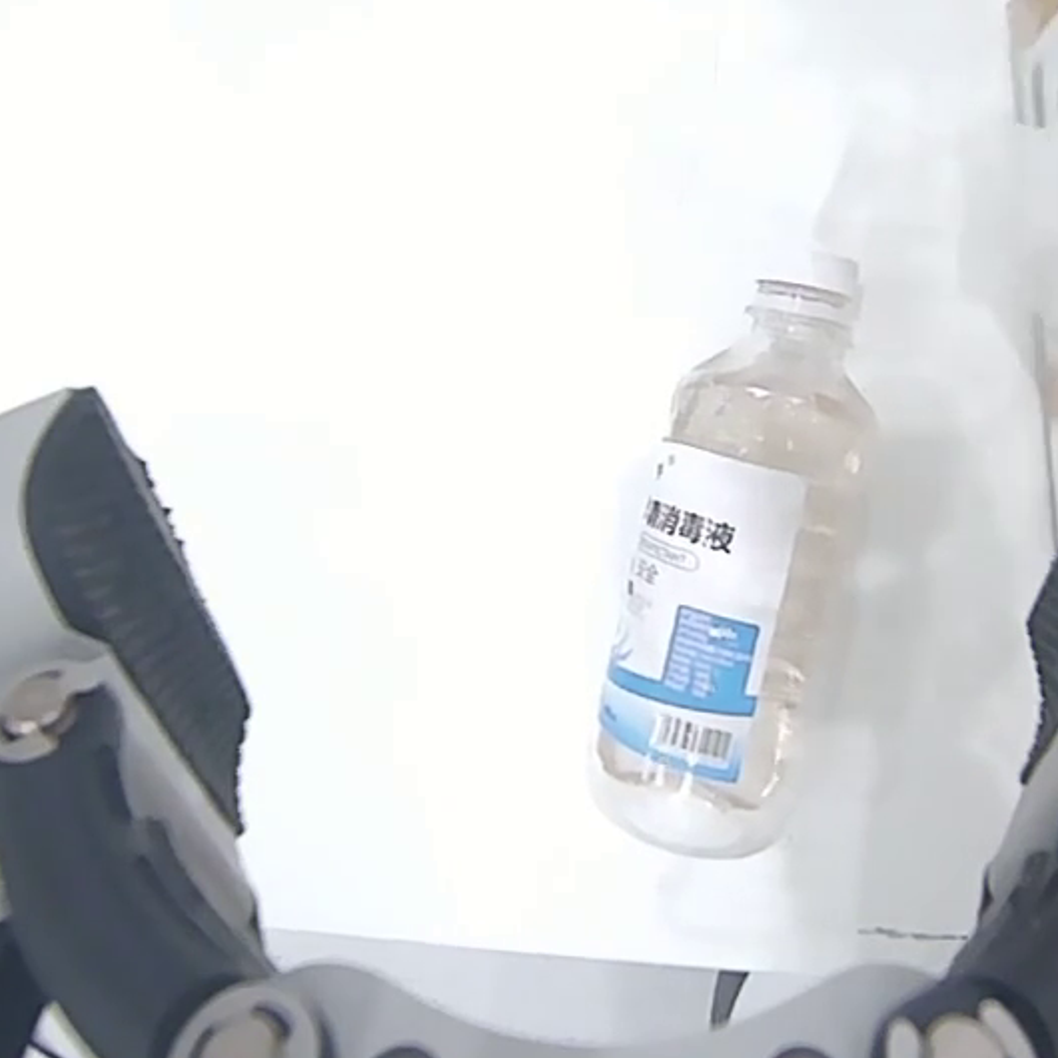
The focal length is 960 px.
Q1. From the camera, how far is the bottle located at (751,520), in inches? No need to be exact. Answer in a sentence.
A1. From the viewpoint of this photo, the bottle located at (751,520) is 10 inches away.

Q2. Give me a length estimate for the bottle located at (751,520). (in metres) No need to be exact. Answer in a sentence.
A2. Taking its longest dimension, the bottle located at (751,520) measures about 0.18 metres.

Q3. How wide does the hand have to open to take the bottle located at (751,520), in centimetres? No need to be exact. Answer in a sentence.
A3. The width of the bottle located at (751,520) is 6 centimetres.

